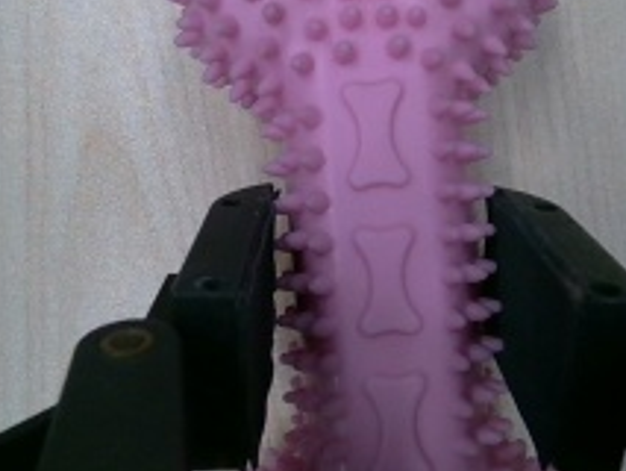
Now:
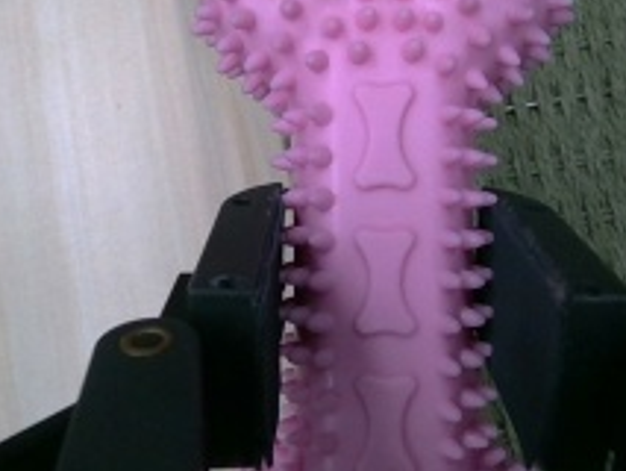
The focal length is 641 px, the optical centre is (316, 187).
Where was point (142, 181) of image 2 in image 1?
out of view
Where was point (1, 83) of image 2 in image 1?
out of view
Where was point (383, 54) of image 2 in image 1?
moved
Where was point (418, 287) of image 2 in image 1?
moved
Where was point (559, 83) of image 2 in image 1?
out of view
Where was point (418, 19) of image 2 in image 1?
moved
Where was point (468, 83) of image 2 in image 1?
moved
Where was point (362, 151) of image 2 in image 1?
moved
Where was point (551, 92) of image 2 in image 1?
out of view
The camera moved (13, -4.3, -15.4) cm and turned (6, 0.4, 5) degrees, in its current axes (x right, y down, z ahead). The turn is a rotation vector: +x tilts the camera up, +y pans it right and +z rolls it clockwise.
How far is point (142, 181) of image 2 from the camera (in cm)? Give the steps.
In image 1: out of view, so can't triangulate
Estimated depth ≈ 27.6 cm
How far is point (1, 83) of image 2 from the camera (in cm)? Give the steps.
In image 1: out of view, so can't triangulate
Estimated depth ≈ 28.5 cm
